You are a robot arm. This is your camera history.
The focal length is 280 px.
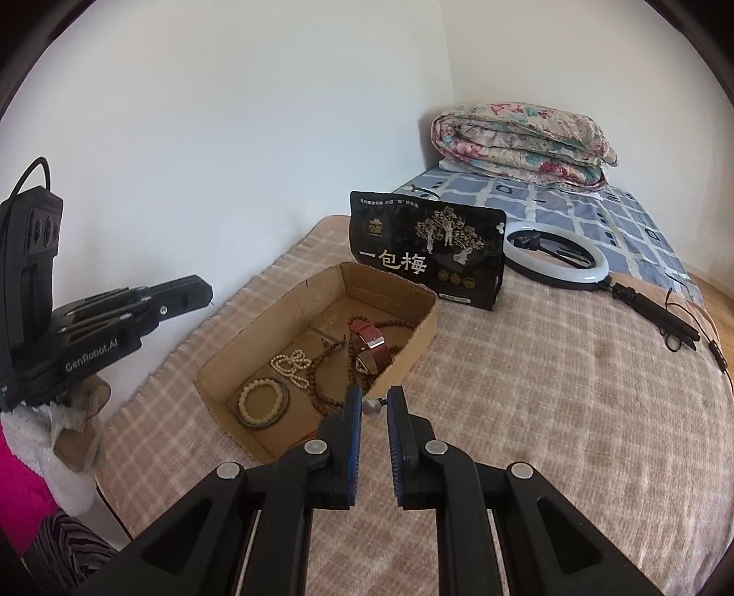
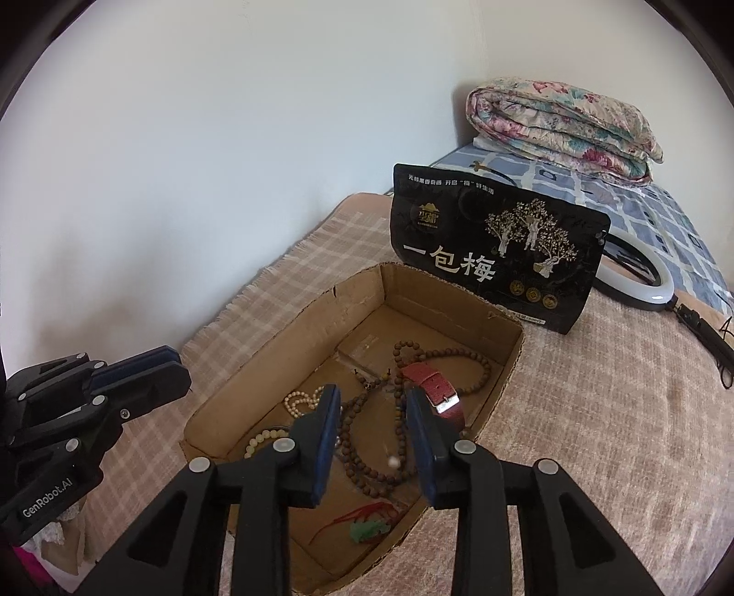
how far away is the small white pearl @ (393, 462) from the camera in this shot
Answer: 20.6 centimetres
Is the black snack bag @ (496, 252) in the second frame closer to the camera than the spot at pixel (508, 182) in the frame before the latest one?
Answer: yes
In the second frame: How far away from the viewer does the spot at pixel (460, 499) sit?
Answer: 6.4 centimetres
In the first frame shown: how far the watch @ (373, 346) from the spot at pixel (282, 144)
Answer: 47.1 centimetres
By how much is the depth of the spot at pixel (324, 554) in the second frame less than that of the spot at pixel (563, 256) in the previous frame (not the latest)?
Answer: 30.8 centimetres
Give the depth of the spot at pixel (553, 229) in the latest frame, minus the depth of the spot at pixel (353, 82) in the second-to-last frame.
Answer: -34.8 centimetres
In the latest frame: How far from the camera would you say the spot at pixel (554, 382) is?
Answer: 23.2 centimetres
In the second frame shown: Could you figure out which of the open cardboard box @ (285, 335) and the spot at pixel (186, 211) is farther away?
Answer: the spot at pixel (186, 211)
